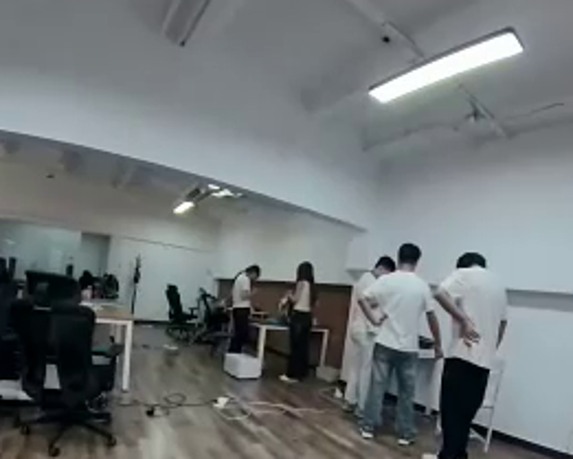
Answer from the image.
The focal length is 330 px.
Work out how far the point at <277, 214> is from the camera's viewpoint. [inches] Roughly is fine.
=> 252 inches.
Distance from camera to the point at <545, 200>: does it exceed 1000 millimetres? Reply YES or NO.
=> YES.
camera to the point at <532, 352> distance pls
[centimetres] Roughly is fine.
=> 246 centimetres.
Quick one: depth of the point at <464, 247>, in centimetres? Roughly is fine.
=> 327 centimetres.
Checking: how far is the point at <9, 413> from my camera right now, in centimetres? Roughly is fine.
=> 183 centimetres.
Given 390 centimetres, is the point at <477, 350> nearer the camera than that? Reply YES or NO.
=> YES.
